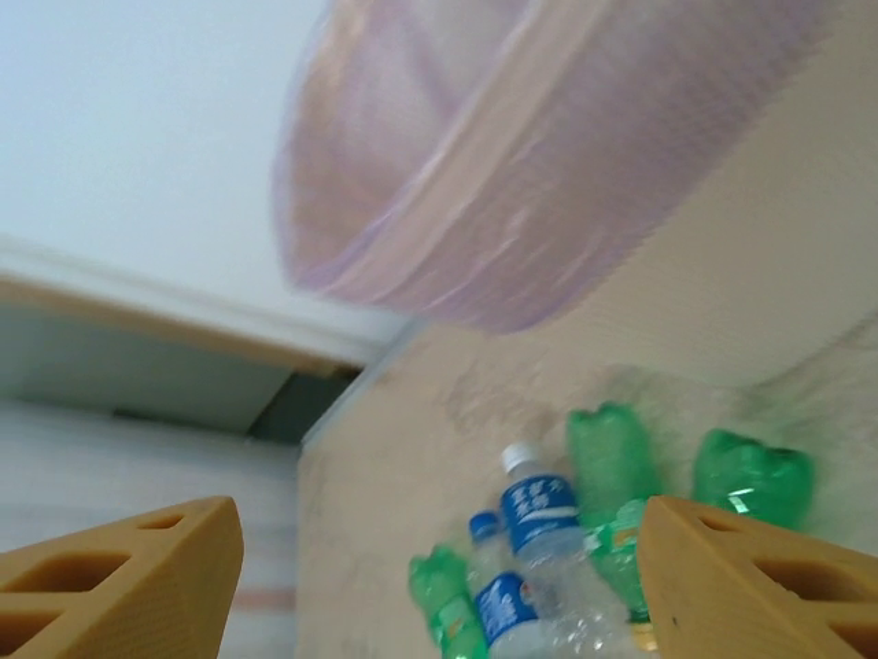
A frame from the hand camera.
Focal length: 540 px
Input: If a vertical line swept across the image from left to right, which would it hit last: the green bottle at (x=751, y=479) or the blue-capped bottle at (x=501, y=593)?
(A) the blue-capped bottle
(B) the green bottle
Output: (B) the green bottle
Input: Always grabbing the leftmost remaining item in view, which of the green bottle at (x=751, y=479) or the blue-capped bottle at (x=501, y=593) gets picked second?
(A) the blue-capped bottle
(B) the green bottle
Output: (B) the green bottle
